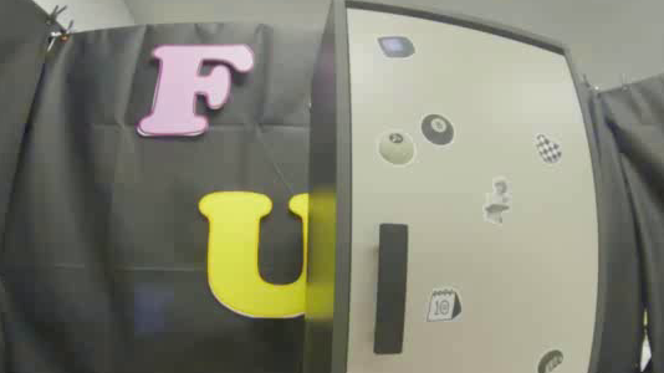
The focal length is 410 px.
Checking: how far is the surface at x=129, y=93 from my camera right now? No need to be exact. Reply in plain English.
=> Its depth is about 94 cm.
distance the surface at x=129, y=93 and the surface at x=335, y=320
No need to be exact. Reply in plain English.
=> Straight line: 90 cm.
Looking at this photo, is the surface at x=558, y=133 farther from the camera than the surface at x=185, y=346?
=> Nope.
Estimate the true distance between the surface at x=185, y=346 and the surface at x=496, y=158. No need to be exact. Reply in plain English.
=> It's about 73 cm.
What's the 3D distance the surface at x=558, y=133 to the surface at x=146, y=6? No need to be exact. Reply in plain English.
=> I get 268 cm.
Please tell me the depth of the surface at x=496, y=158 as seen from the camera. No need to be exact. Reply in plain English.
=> Estimated at 44 cm.
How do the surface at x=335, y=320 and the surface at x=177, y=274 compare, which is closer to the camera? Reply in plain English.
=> Going with the surface at x=335, y=320.
